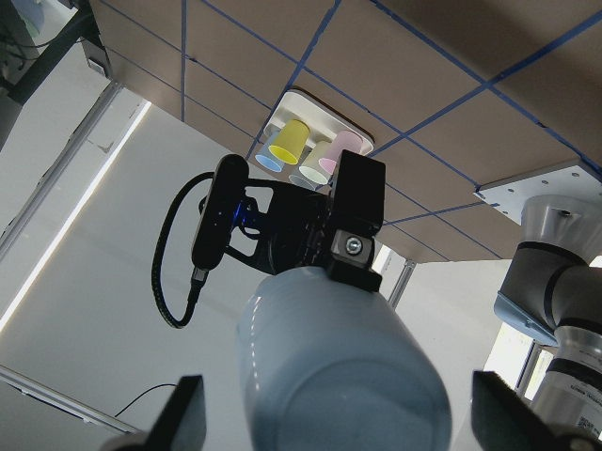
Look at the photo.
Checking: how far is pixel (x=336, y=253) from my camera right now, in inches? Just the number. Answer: 7.6
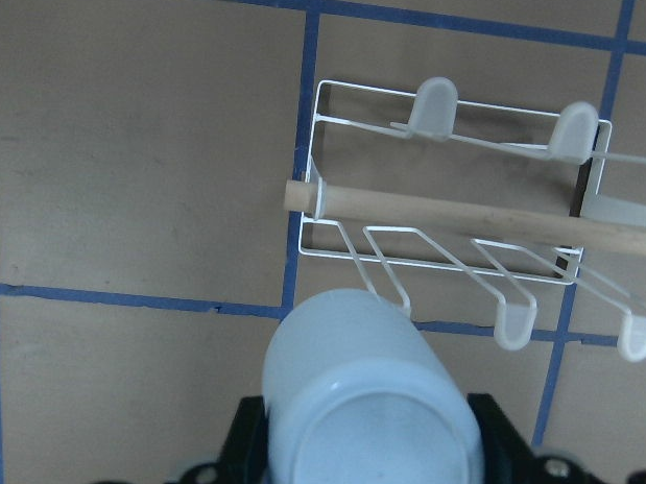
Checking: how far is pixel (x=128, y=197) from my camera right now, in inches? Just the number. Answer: 15.0
